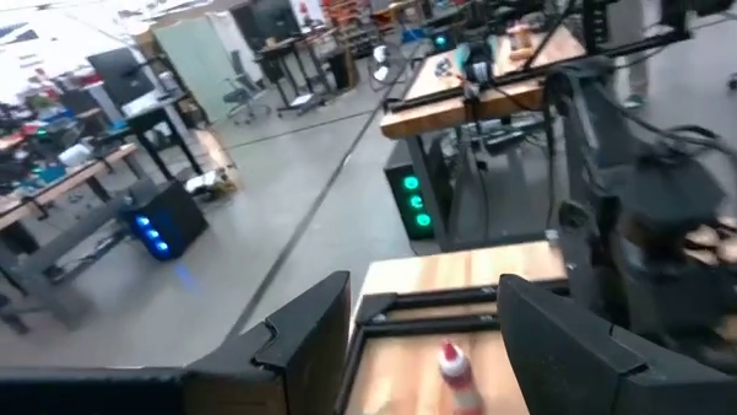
**For the hand to aim right at the pink bottle located at 456,376, up or down according to its camera?
(1) down (2) up**
(1)

**Does reaching the pink bottle located at 456,376 mean moving the hand left or right?
(1) right (2) left**
(1)

**What forward advance puts the fingertips level with the pink bottle located at 456,376?
(1) 776 mm (2) 445 mm (3) 255 mm (4) 1353 mm**
(3)

